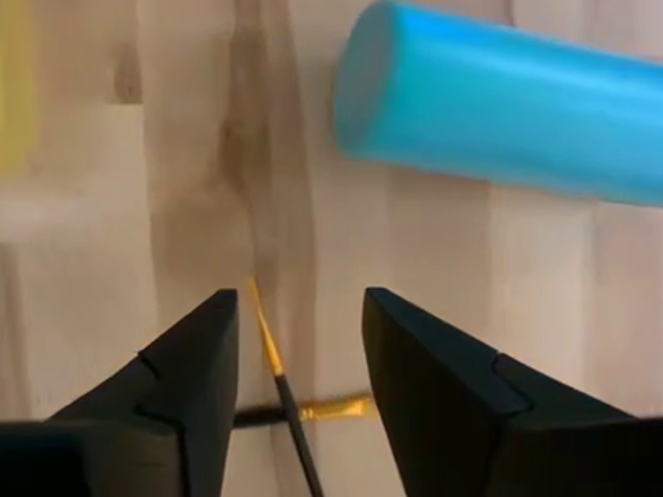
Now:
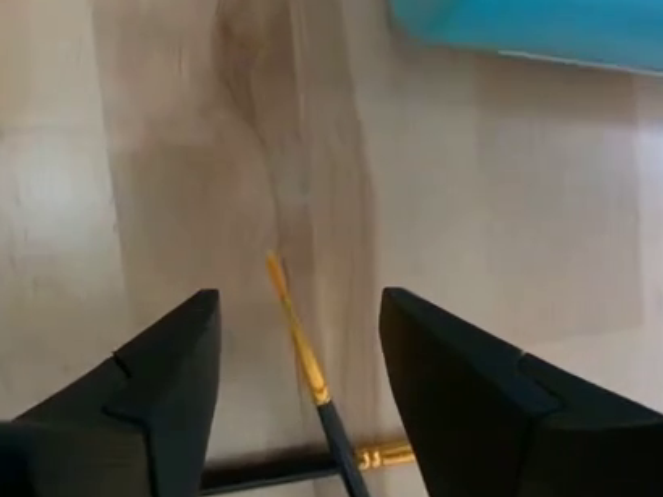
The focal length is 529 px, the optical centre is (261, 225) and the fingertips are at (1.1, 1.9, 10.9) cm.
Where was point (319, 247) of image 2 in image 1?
[281, 272]
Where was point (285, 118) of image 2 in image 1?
[263, 191]
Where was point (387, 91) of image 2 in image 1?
[330, 177]
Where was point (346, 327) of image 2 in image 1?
[296, 325]
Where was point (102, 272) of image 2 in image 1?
[141, 284]
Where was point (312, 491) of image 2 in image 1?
[269, 437]
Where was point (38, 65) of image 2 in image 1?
[107, 152]
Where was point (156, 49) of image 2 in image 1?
[181, 144]
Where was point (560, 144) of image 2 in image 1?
[440, 219]
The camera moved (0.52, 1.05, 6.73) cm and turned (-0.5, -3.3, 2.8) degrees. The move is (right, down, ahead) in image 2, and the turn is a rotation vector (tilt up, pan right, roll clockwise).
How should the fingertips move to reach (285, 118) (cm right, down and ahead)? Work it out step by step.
Same point in image 1: (263, 191)
Lens distortion: small
With the camera's turn undone = (263, 191) rotated by (0.5, 3.3, -2.8) degrees = (292, 185)
Disparity in y = 185 - 118 = 67 px
Pixels from centre = 185 - 225 = -40 px
Depth = (focal length * move down - pixels from centre * move ahead) / disparity = (529 * 1.05 - (-40) * 6.73) / 67 = (555.45 - (-269.2)) / 67 = 824.65 / 67 = 12.3 cm
Right of the camera = (x - centre x) * depth / focal length = (285 - 261) * 12.3 / 529 = 0.6 cm
Down from the camera = (y - centre y) * depth / focal length = (118 - 225) * 12.3 / 529 = -2.5 cm
Offset = (right, down, depth) - fingertips = (0.6, -2.5, 12.3) - (1.1, 1.9, 10.9) = (-0.5, -4.4, 1.4) cm
Between the fingers? no
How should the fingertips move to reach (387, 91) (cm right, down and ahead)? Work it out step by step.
Same point in image 1: (330, 177)
Lens distortion: small
With the camera's turn undone = (330, 177) rotated by (0.5, 3.3, -2.8) degrees = (359, 168)
Disparity in y = 168 - 91 = 77 px
Pixels from centre = 168 - 225 = -57 px
Depth = (focal length * move down - pixels from centre * move ahead) / disparity = (529 * 1.05 - (-57) * 6.73) / 77 = (555.45 - (-383.61)) / 77 = 939.06 / 77 = 12.2 cm
Right of the camera = (x - centre x) * depth / focal length = (387 - 261) * 12.2 / 529 = 2.9 cm
Down from the camera = (y - centre y) * depth / focal length = (91 - 225) * 12.2 / 529 = -3.1 cm
Offset = (right, down, depth) - fingertips = (2.9, -3.1, 12.2) - (1.1, 1.9, 10.9) = (1.8, -5.0, 1.3) cm
Between the fingers? no
